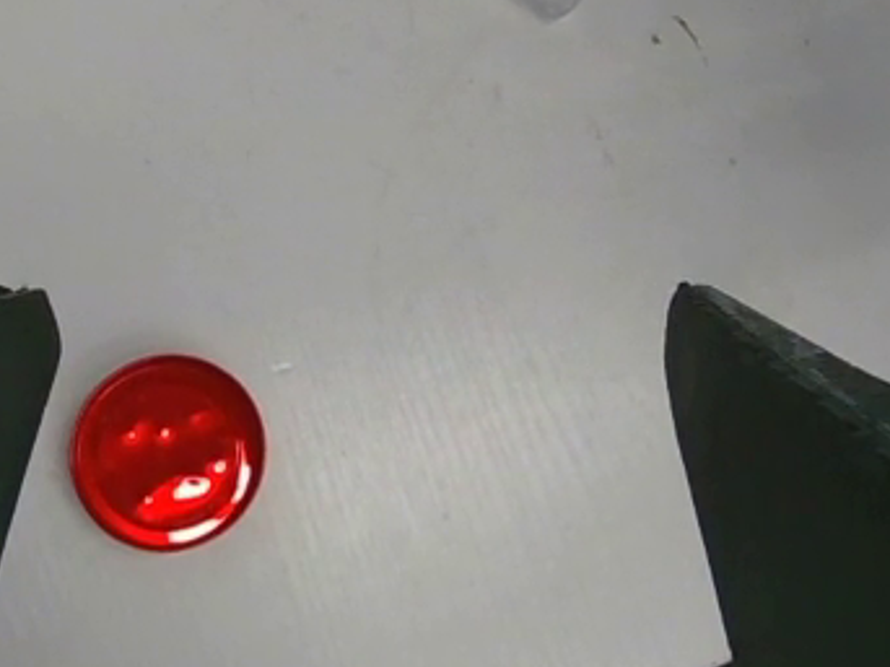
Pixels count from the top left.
1. How much jaw opening does the round red lid require?
~6.3 centimetres
2. I want to know how far the round red lid is from the camera.
~37.8 centimetres
